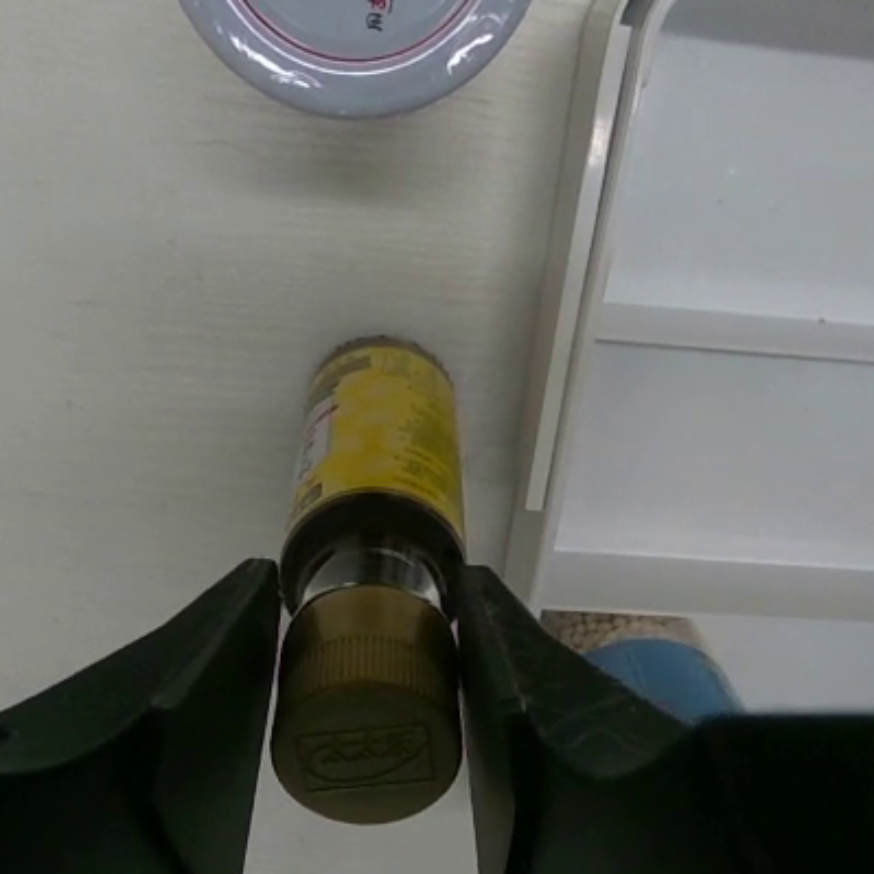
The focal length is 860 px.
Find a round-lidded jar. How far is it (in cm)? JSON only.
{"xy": [347, 33], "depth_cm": 13.4}
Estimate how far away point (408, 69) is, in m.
0.136
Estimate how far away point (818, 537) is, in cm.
27.3
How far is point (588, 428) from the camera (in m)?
0.255
